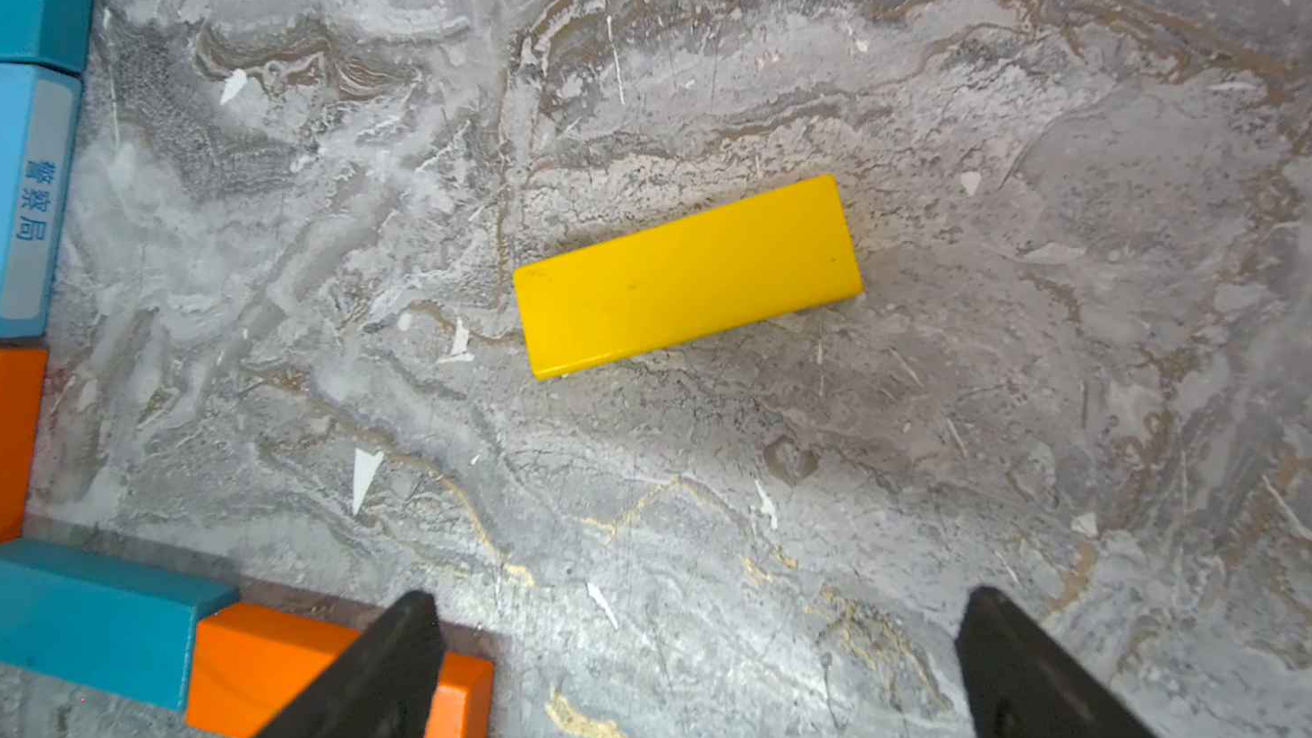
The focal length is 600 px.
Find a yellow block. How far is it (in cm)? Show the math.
Pixel: (754, 259)
Edges: (523, 321), (848, 233)
Size in pixels = √((848 - 523)² + (321 - 233)²) = 337 px
Real size ≈ 9.1 cm
Depth = focal length · real size / size in pixels = 600 · 9.1 / 337 = 16.2 cm
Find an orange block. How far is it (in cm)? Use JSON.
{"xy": [259, 655], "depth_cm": 17.5}
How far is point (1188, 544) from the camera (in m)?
0.149
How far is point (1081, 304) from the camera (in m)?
0.157
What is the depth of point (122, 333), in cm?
20.8
